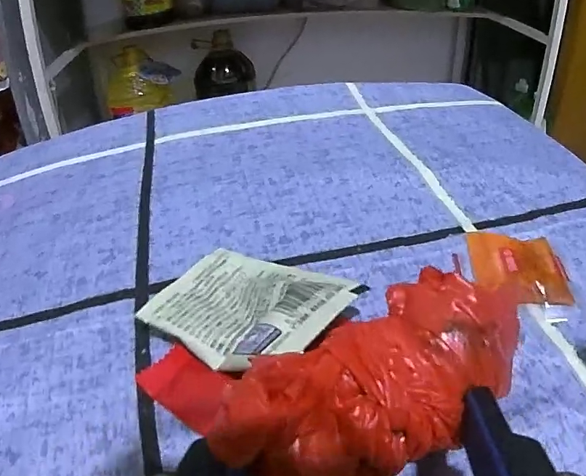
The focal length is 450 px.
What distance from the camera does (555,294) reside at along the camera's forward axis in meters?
0.180

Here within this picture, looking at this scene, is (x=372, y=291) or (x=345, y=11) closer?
(x=372, y=291)

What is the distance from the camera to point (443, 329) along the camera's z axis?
0.116 m

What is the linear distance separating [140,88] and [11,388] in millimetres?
959

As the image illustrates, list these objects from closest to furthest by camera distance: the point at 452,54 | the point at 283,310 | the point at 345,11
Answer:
the point at 283,310, the point at 345,11, the point at 452,54

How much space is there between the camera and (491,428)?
0.287ft

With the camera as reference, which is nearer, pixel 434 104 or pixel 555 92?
pixel 434 104

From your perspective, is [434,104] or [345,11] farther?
[345,11]

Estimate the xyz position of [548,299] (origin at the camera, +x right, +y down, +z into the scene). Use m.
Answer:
(0.115, 0.026, 0.178)

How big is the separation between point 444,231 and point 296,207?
3.12 inches

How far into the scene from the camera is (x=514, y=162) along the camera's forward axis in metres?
0.273

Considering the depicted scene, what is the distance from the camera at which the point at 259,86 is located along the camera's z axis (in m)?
1.189

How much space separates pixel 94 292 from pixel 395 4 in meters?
1.009

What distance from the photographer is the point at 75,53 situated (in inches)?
32.59

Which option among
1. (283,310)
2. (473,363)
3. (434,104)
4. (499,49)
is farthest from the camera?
(499,49)

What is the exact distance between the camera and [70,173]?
0.292 metres

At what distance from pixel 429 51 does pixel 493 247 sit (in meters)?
1.186

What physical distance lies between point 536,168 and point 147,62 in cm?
97.2

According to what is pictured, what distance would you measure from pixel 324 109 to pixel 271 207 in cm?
13.5

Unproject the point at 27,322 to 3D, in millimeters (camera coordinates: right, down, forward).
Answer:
(-130, 36, 185)

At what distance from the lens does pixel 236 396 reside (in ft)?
0.324

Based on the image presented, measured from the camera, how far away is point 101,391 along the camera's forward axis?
6.14 inches

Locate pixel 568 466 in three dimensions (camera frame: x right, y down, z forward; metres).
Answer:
(0.092, 0.078, 0.117)
